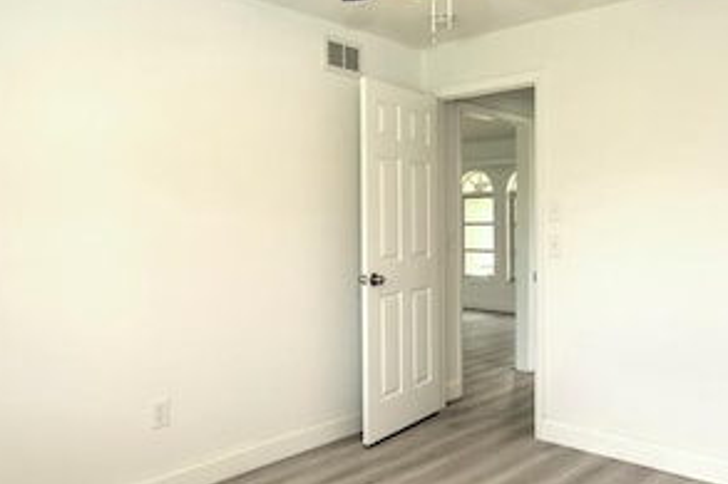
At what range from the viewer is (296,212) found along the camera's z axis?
363 centimetres

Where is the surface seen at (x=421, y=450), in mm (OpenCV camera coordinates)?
(340, 1155, 3600)

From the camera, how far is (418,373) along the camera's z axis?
407cm

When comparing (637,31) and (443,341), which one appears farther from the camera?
(443,341)

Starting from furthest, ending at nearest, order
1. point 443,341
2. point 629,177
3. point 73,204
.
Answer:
1. point 443,341
2. point 629,177
3. point 73,204

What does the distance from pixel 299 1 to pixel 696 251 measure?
2.41 meters

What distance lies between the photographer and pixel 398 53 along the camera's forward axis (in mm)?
4135

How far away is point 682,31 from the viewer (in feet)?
10.1

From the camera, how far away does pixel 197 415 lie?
10.6 feet

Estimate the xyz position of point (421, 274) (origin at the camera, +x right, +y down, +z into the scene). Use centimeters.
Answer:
(39, 20, 409)

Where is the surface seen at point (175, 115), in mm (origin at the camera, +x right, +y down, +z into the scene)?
(-867, -602, 3096)

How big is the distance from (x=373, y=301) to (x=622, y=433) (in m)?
1.53

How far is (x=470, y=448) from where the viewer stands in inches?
142

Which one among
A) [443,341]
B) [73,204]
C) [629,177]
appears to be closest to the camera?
[73,204]

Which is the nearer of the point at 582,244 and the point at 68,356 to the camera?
the point at 68,356

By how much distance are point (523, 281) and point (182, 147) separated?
3281mm

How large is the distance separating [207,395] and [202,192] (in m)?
1.00

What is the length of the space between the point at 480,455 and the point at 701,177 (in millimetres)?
1862

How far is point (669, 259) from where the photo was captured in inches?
124

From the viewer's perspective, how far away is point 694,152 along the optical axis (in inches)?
120

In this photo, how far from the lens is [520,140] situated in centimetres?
546

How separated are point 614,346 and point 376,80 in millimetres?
2012

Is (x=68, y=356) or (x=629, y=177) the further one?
(x=629, y=177)
